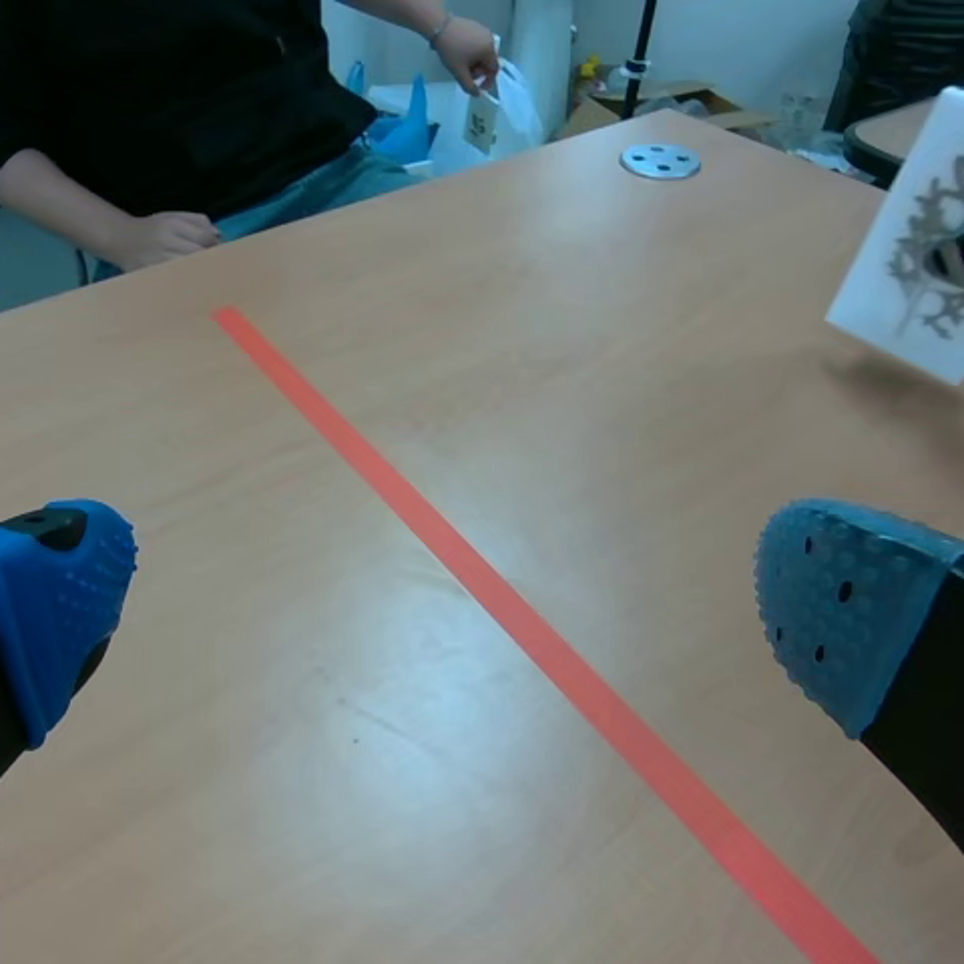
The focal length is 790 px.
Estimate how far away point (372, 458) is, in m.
0.483
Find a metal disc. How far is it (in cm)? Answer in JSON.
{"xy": [661, 161], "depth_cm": 78.2}
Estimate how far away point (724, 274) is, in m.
0.627
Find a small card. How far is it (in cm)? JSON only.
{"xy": [954, 185], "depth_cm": 43.3}
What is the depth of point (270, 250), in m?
0.673
